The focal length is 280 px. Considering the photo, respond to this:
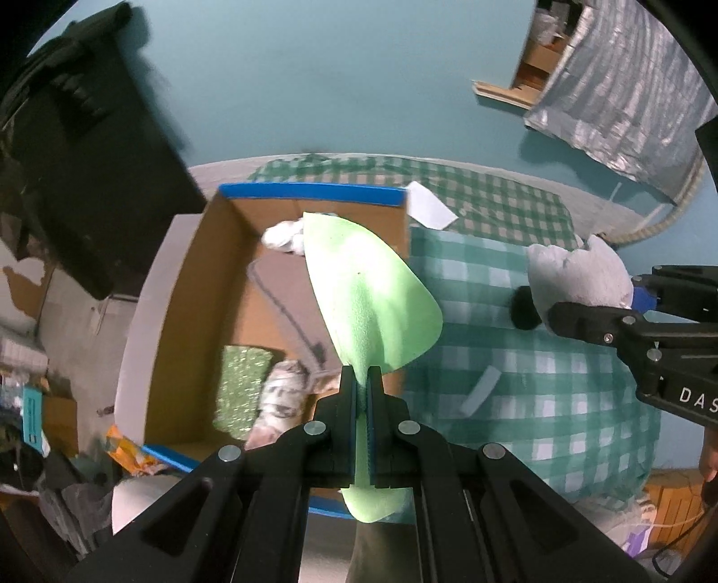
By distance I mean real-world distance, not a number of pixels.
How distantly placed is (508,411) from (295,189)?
364 millimetres

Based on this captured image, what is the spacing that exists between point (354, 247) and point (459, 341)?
24.5 cm

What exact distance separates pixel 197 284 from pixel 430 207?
0.70m

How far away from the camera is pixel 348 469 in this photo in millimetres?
65

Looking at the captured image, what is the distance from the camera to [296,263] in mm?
326

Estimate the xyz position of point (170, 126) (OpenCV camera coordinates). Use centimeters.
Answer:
(-65.2, -61.2, 64.6)

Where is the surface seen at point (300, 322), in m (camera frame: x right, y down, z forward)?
(-0.061, 0.022, 0.294)

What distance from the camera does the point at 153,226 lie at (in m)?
0.73

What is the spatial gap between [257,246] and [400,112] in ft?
2.01

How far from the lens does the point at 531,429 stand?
0.27 meters

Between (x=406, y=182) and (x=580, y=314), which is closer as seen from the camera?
(x=580, y=314)

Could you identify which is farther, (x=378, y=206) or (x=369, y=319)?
(x=378, y=206)

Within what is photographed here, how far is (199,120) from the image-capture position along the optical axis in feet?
2.14

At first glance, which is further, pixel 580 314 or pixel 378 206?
pixel 378 206

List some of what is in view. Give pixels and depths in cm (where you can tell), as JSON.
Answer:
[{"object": "thin light-green foam sheet", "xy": [372, 296], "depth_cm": 12.1}, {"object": "brown cloth", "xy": [286, 292], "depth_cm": 31.5}, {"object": "dark cabinet", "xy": [89, 180]}, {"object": "blue-edged cardboard box", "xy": [313, 194], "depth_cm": 28.5}, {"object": "green-and-white checked cloth", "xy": [516, 341], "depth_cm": 31.7}]

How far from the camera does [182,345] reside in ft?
0.82

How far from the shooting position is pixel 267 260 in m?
0.34

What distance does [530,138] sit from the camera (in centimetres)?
63.5
